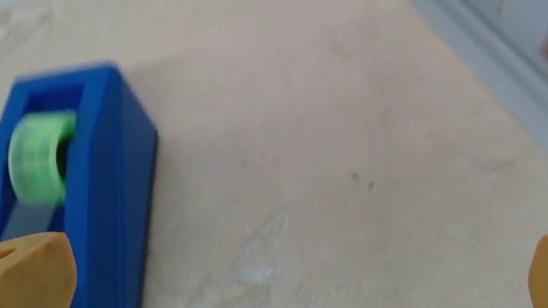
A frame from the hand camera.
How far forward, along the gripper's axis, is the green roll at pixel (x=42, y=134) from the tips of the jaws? 0.104 meters
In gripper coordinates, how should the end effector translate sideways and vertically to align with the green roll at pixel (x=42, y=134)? 0.116 meters left, 0.037 meters down
